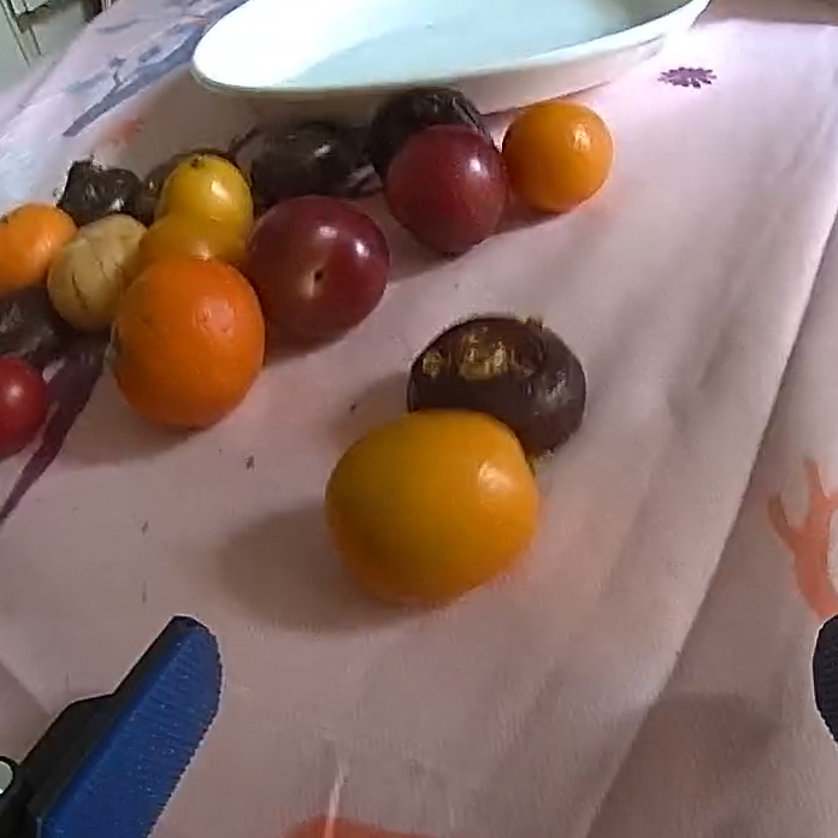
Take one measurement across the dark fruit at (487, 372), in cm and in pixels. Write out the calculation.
Physical size ~ 4.0 cm
Edges: (425, 348), (585, 409)
Size in the image = sqrt((585 - 425)**2 + (409 - 348)**2) = 171 px
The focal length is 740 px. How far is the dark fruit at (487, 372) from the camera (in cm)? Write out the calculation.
Depth = focal length * physical size / size in the image = 740 * 4.0 / 171 = 17.3 cm
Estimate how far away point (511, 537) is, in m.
0.137
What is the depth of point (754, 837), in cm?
10.4
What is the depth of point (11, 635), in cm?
14.8
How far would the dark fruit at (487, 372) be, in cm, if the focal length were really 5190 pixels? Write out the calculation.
Depth = focal length * physical size / size in the image = 5190 * 4.0 / 171 = 121.4 cm
